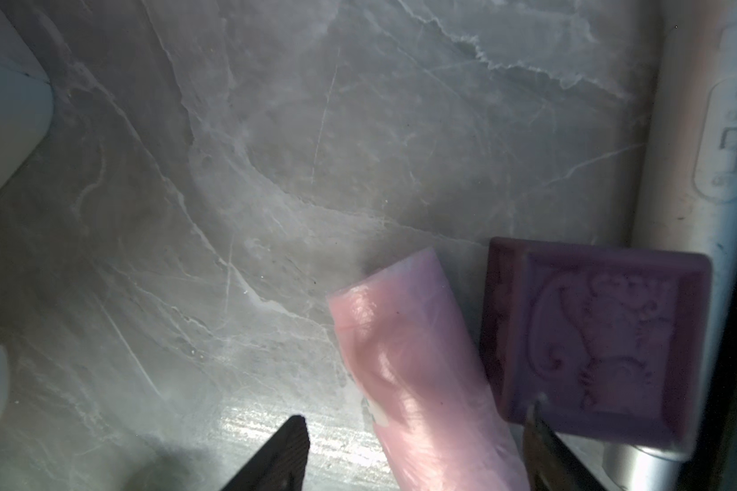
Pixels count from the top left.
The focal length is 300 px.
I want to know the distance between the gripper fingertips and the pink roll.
2.5 cm

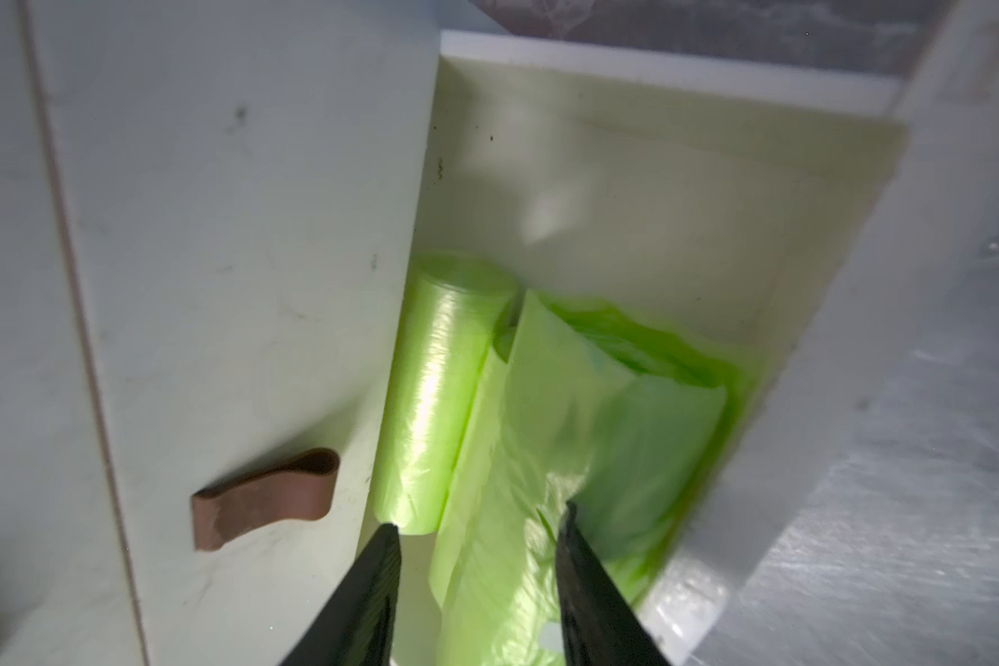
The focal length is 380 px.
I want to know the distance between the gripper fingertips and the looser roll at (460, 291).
7.9 cm

